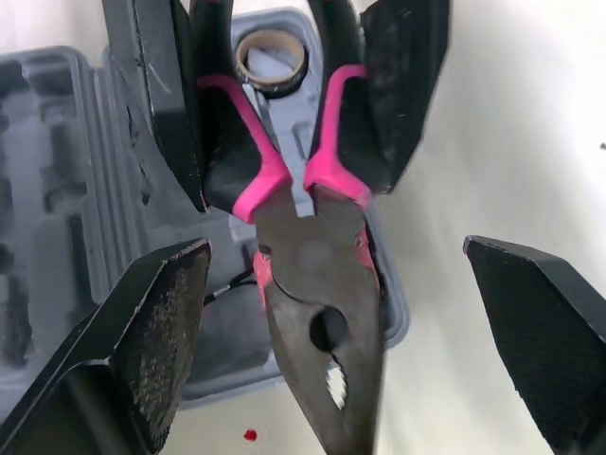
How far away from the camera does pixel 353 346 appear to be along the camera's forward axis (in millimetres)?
80

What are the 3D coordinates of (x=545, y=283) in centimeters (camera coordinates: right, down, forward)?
(4.5, 1.0, 6.9)

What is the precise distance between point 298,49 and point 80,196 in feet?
0.477

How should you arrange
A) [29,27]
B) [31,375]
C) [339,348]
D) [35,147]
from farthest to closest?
[29,27]
[35,147]
[31,375]
[339,348]

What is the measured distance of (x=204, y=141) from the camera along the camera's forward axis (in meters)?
0.092

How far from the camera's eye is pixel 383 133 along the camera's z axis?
0.093 m

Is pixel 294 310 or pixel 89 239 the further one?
pixel 89 239

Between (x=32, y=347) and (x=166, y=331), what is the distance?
140 mm

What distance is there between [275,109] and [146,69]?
144 mm

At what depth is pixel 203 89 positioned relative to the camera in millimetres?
99

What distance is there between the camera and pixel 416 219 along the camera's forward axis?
0.206 m

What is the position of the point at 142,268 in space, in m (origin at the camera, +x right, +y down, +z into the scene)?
(-0.032, 0.008, 0.073)

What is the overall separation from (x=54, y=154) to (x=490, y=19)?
0.288 m

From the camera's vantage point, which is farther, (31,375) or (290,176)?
(31,375)

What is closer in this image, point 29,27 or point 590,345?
point 590,345

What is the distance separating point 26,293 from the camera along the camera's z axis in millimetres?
172

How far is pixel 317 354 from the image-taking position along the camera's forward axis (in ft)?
0.257

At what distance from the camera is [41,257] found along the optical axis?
0.176 metres

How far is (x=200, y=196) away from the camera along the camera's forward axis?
0.297 feet

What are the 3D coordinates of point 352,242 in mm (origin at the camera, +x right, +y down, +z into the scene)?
(12, 3, 89)

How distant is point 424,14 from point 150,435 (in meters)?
0.097

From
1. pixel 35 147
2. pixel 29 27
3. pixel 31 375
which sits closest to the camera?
pixel 31 375
